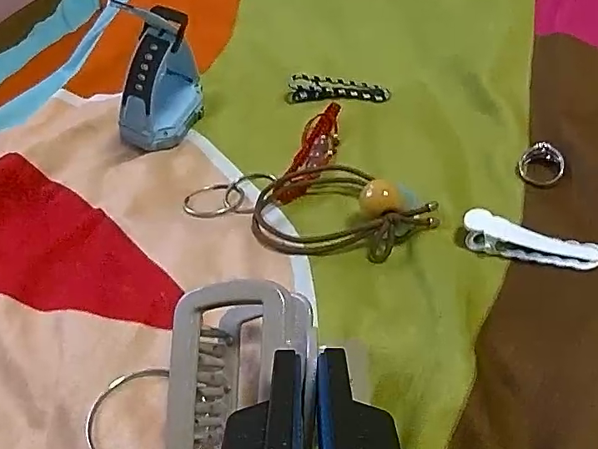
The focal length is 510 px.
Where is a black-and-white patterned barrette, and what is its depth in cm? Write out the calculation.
Position in the image: (337, 91)
Endpoints: (287, 89), (386, 88)
Size in the image = sqrt((386 - 287)^2 + (89 - 88)^2) = 99 px
Actual size: about 5.6 cm
Depth = focal length * actual size / size in the image = 510 * 5.6 / 99 = 28.8 cm
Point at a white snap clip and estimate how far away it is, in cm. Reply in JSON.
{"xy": [532, 243], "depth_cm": 17.1}
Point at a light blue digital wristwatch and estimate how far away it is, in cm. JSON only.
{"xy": [157, 101], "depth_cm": 27.1}
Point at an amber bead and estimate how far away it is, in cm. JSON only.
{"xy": [381, 196], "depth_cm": 20.2}
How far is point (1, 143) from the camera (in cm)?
36.5
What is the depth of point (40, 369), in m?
0.180
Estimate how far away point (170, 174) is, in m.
0.264
